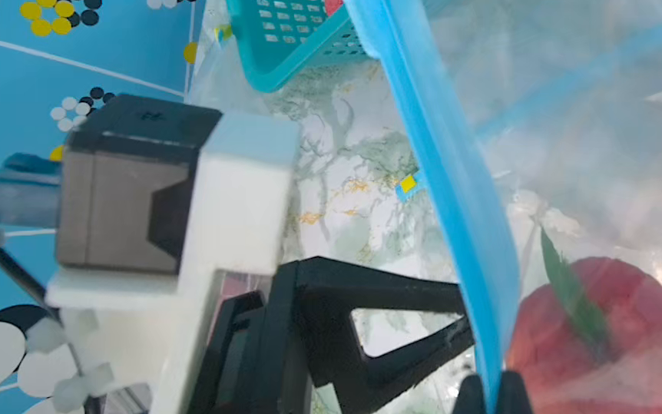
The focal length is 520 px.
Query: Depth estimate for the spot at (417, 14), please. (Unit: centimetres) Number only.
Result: 9.2
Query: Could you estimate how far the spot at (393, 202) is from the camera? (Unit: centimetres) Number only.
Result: 41.5
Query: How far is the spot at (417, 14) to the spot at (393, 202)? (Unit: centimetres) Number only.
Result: 32.7
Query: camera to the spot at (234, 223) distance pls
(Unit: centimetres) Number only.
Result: 12.6
